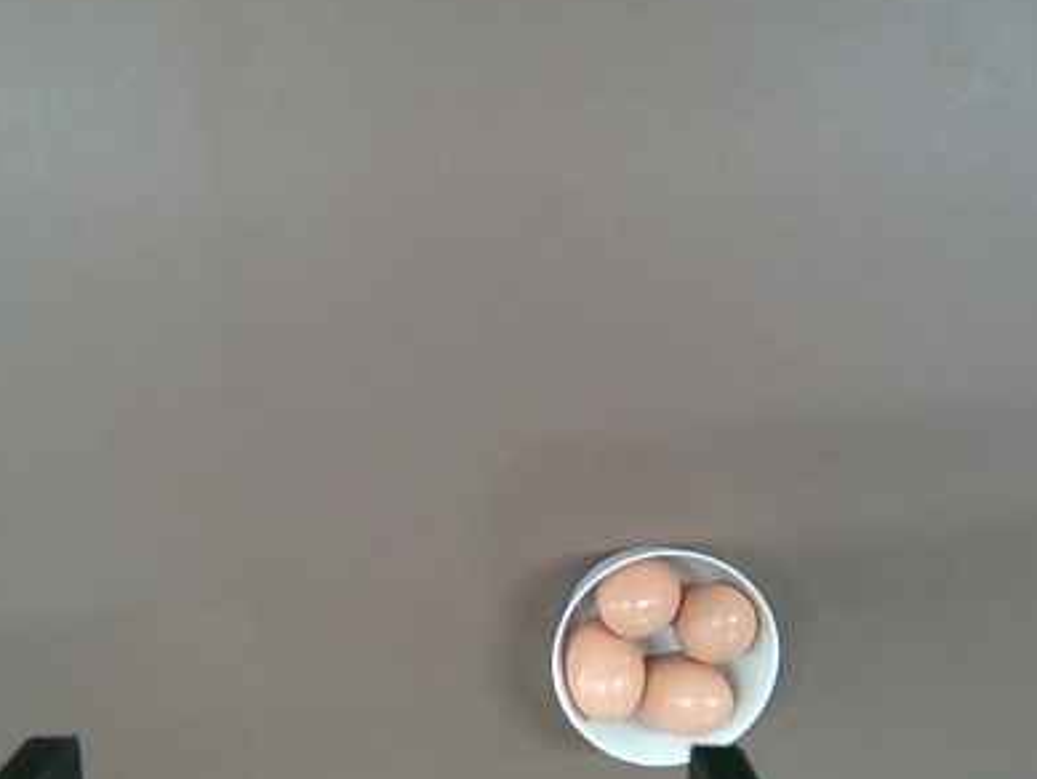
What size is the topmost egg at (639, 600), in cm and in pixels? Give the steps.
Physical size ≈ 4.3 cm
Endpoints: (604, 618), (678, 581)
Apparent size = √((678 − 604)² + (618 − 581)²) = 83 px
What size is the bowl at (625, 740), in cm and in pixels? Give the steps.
Physical size ≈ 11.6 cm
Endpoints: (630, 762), (700, 552)
Apparent size = √((700 − 630)² + (762 − 552)²) = 221 px
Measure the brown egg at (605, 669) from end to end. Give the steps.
Physical size ≈ 4.6 cm
Endpoints: (605, 630), (605, 721)
Apparent size = 721 − 630 = 91 px
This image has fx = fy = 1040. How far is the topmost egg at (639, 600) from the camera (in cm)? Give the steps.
Distance from the camera = focal length × physical size / apparent size = 1040 × 4.3 / 83 = 53.9 cm
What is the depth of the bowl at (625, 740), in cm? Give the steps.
Distance from the camera = focal length × physical size / apparent size = 1040 × 11.6 / 221 = 54.6 cm
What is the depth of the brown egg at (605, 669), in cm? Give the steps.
Distance from the camera = focal length × physical size / apparent size = 1040 × 4.6 / 91 = 52.6 cm
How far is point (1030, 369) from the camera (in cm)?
56.5
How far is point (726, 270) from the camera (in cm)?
55.2
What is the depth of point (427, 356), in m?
0.555
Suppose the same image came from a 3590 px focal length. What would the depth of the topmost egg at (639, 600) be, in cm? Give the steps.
Distance from the camera = focal length × physical size / apparent size = 3590 × 4.3 / 83 = 186.0 cm
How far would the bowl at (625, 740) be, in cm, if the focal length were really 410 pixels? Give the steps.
Distance from the camera = focal length × physical size / apparent size = 410 × 11.6 / 221 = 21.5 cm
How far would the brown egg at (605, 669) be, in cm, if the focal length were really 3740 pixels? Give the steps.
Distance from the camera = focal length × physical size / apparent size = 3740 × 4.6 / 91 = 189.1 cm
